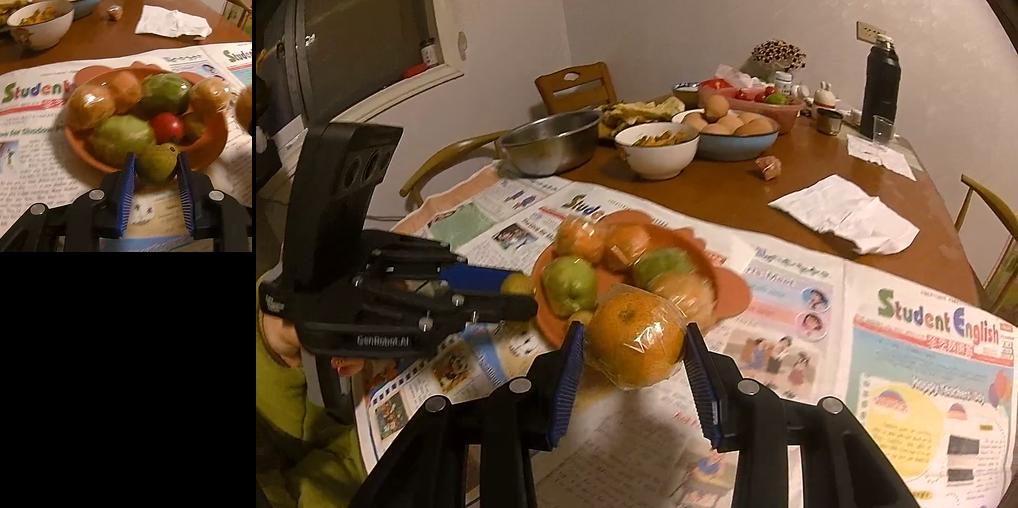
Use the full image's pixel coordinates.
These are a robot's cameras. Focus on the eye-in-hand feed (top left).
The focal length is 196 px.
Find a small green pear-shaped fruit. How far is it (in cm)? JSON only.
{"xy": [156, 167], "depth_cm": 10.9}
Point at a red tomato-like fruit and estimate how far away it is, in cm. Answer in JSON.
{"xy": [167, 127], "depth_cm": 17.4}
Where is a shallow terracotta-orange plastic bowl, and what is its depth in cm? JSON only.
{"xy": [214, 144], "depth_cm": 18.1}
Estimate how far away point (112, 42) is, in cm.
31.0
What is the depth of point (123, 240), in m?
0.126
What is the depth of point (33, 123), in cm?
17.7
